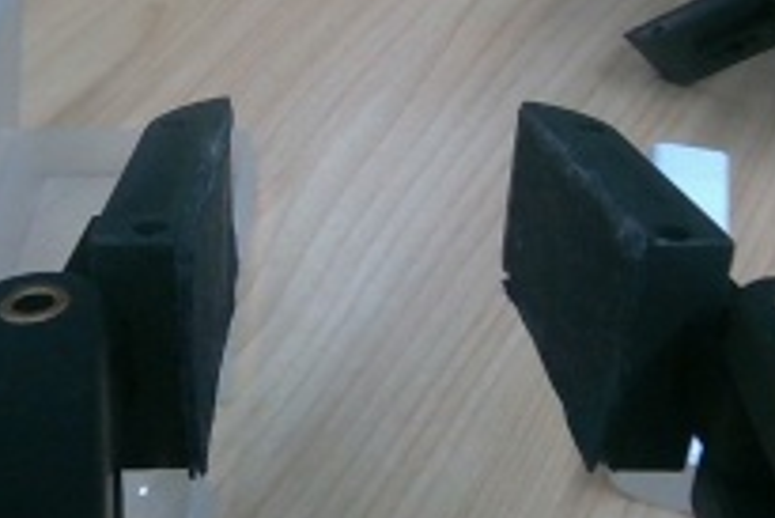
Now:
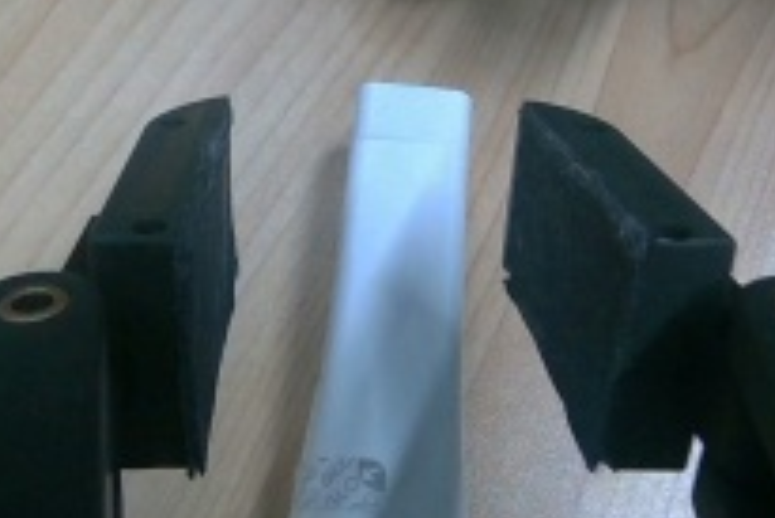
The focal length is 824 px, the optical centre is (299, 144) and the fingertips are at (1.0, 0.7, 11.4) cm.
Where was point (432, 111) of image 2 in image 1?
[704, 163]
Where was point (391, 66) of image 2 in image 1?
[657, 139]
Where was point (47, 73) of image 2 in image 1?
[421, 126]
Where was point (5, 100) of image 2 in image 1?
[395, 141]
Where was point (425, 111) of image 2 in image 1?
[699, 163]
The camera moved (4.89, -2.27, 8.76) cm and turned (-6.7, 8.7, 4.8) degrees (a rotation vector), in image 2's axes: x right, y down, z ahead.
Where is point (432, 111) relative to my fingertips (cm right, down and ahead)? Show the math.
Same point in image 1: (704, 163)
Lens distortion: small
With the camera's turn undone = (704, 163) rotated by (6.7, -8.7, -4.8) degrees = (557, 41)
Shift in x = 557 − 432 = 125 px
Pixels from centre = 557 − 299 = 258 px
Depth = (focal length × move right − pixels from centre × move ahead) ÷ shift = (824 × 4.89 − 258 × 8.76) ÷ 125 = (4029.36 − 2260.08) ÷ 125 = 1769.28 ÷ 125 = 14.2 cm
Right of the camera = (x − centre x) × depth ÷ focal length = (432 − 299) × 14.2 ÷ 824 = 2.3 cm
Down from the camera = (y − centre y) × depth ÷ focal length = (111 − 144) × 14.2 ÷ 824 = -0.6 cm
Offset = (right, down, depth) − fingertips = (2.3, -0.6, 14.2) − (1.0, 0.7, 11.4) = (1.3, -1.3, 2.8) cm
Would closing now pinch that exact spot? no
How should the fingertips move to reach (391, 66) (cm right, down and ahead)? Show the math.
Same point in image 1: (657, 139)
Lens distortion: small
With the camera's turn undone = (657, 139) rotated by (6.7, -8.7, -4.8) degrees = (514, 21)
Shift in x = 514 − 391 = 123 px
Pixels from centre = 514 − 299 = 215 px
Depth = (focal length × move right − pixels from centre × move ahead) ÷ shift = (824 × 4.89 − 215 × 8.76) ÷ 123 = (4029.36 − 1883.4) ÷ 123 = 2145.96 ÷ 123 = 17.4 cm
Right of the camera = (x − centre x) × depth ÷ focal length = (391 − 299) × 17.4 ÷ 824 = 1.9 cm
Down from the camera = (y − centre y) × depth ÷ focal length = (66 − 144) × 17.4 ÷ 824 = -1.6 cm
Offset = (right, down, depth) − fingertips = (1.9, -1.6, 17.4) − (1.0, 0.7, 11.4) = (0.9, -2.3, 6.0) cm
Would closing now pinch that exact spot? no
